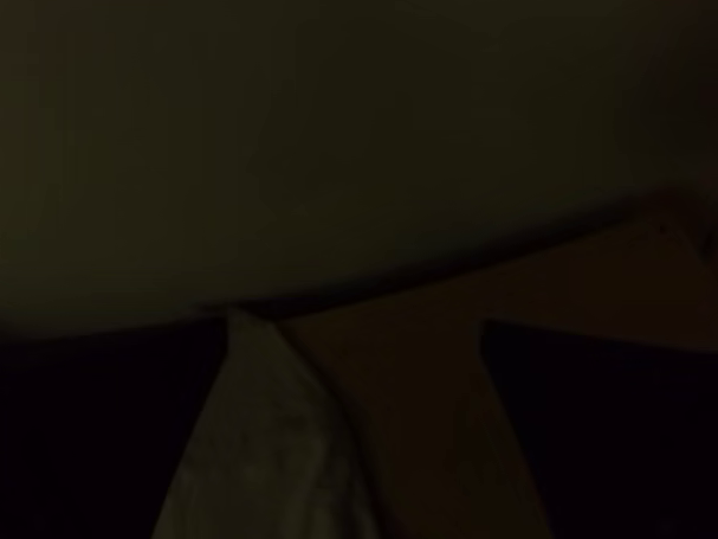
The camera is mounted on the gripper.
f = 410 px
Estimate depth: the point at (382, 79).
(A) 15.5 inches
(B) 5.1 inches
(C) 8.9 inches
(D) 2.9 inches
C

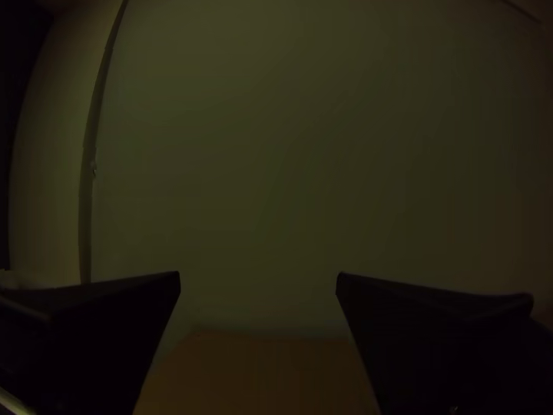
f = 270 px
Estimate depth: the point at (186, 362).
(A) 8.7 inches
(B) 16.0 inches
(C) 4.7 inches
B

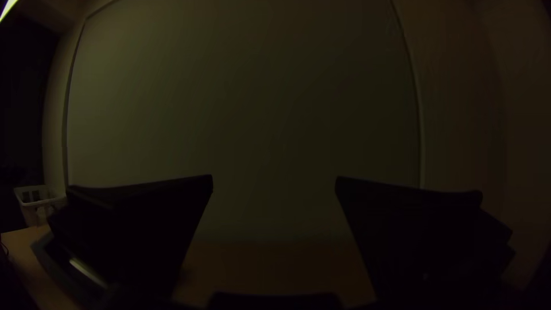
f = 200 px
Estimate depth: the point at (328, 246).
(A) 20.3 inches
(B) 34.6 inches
A

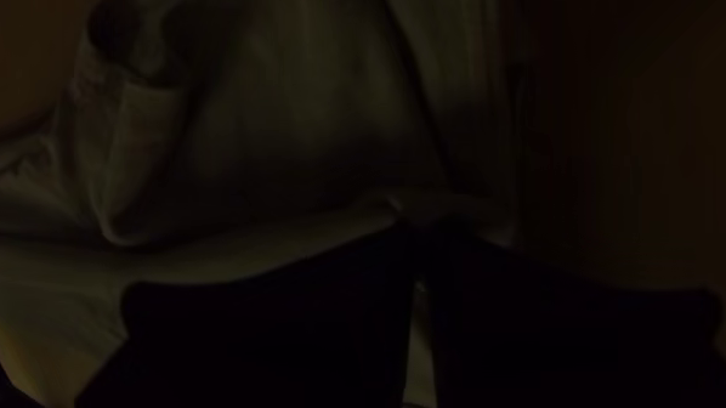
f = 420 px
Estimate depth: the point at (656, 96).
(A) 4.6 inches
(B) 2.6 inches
A

